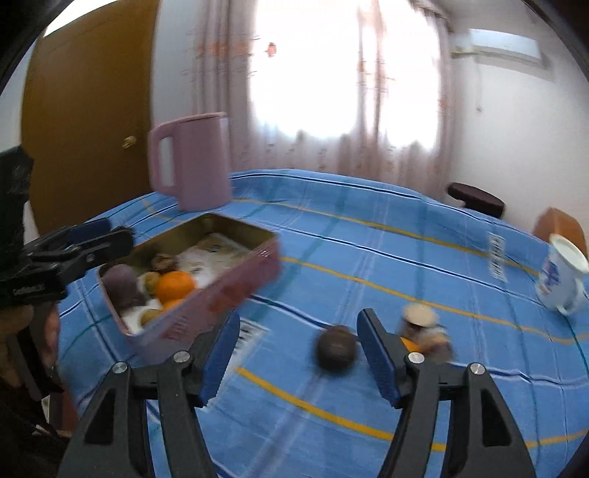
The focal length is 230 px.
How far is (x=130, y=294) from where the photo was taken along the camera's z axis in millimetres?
199

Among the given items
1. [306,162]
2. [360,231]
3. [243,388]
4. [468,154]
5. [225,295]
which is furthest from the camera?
[468,154]

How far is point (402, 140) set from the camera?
59.29 inches

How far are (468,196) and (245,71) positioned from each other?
6.069ft

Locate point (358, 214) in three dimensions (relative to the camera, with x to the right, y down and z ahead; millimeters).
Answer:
(112, -72, 400)

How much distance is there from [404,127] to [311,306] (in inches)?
72.34

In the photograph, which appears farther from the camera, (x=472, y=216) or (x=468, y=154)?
(x=468, y=154)

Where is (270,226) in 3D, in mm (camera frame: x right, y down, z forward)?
(-45, -46, 386)

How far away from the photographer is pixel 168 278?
0.20m

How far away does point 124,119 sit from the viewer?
2.271 ft

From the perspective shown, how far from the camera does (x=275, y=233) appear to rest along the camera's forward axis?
26.2 cm

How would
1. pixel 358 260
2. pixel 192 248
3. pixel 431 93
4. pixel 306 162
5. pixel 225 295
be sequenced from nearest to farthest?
1. pixel 225 295
2. pixel 358 260
3. pixel 192 248
4. pixel 306 162
5. pixel 431 93

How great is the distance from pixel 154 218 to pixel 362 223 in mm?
435

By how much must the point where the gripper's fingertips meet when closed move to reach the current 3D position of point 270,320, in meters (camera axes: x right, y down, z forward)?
(-0.026, 0.028, 0.081)

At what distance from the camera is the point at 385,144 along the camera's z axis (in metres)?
1.43

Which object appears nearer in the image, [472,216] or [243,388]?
[243,388]

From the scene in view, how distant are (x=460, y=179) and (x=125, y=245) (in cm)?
266.8

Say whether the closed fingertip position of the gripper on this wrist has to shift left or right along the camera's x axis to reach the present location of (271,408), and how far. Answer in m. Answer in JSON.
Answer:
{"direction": "left", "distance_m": 0.019}

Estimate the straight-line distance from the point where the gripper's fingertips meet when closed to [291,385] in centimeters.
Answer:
6.8

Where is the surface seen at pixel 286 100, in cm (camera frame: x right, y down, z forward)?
(-5.1, -79.5, 98.1)

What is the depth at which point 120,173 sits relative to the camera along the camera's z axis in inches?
31.39

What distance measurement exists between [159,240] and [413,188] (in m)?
2.09

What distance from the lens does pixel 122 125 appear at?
2.292 feet

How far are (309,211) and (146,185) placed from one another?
0.97 m

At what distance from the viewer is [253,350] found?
178 millimetres

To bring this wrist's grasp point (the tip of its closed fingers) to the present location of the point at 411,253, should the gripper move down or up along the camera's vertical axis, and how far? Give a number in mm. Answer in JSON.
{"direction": "up", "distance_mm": 36}
